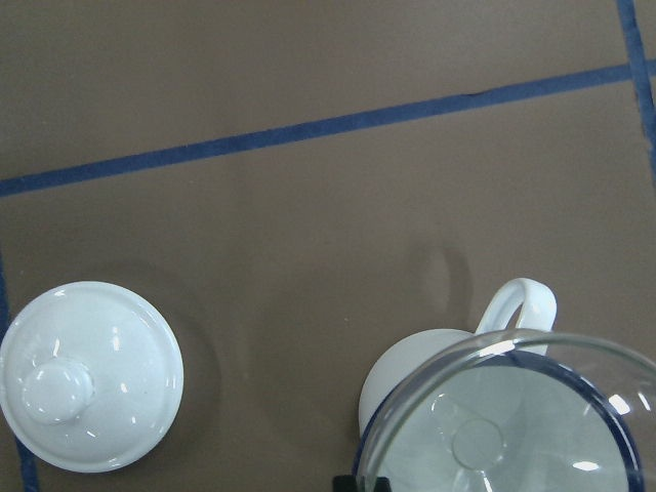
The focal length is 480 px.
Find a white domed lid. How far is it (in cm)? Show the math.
Pixel: (92, 359)
Endpoints: (91, 282), (91, 472)
Size in pixels = 472 − 282 = 190 px
Physical size ≈ 10.5 cm
Distance = focal length × physical size ÷ size in pixels = 480 × 10.5 ÷ 190 = 26.5 cm
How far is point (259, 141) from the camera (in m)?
0.283
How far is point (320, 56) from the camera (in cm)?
28.2
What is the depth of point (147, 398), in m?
0.256
